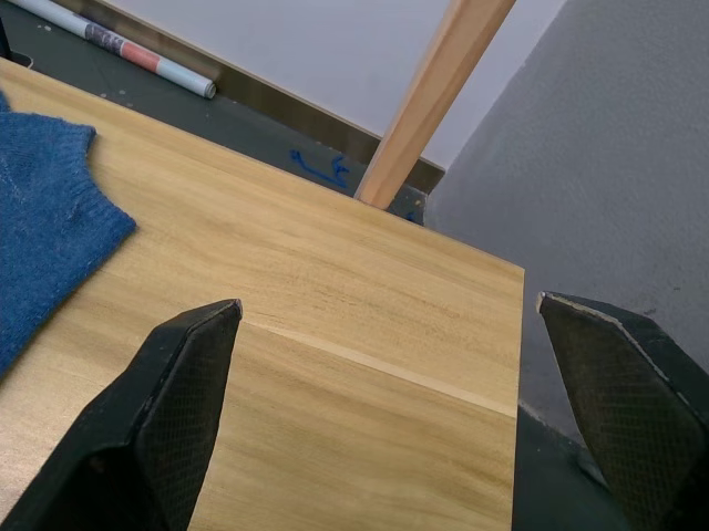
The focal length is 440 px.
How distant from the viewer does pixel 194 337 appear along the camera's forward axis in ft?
0.25

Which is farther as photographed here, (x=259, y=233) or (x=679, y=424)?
(x=259, y=233)

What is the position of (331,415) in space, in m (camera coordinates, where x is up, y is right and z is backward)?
(-0.065, -0.010, -0.185)

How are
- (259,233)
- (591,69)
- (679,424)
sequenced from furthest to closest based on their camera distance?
(591,69) > (259,233) > (679,424)

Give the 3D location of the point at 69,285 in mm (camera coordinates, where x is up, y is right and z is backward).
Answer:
(-10, -119, -178)

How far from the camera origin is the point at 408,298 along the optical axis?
0.23m

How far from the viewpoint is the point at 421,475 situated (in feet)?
0.59

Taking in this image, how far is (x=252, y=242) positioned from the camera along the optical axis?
0.750 feet

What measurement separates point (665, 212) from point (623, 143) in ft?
0.36

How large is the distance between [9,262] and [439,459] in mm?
199

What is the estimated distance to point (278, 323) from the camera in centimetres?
20.5

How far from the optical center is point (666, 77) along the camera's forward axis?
532mm

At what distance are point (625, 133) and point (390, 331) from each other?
0.56m

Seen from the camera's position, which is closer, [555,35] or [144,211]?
[144,211]

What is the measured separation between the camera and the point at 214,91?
1121mm

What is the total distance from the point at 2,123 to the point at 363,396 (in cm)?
22.0

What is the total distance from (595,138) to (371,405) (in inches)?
23.98

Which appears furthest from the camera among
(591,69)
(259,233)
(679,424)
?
(591,69)

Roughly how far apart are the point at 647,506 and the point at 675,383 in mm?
22

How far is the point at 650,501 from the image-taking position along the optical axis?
0.07m

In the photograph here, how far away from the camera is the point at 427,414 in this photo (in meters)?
0.20

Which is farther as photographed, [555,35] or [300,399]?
[555,35]

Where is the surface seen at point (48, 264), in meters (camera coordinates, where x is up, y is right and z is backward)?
(-0.001, -0.130, -0.181)
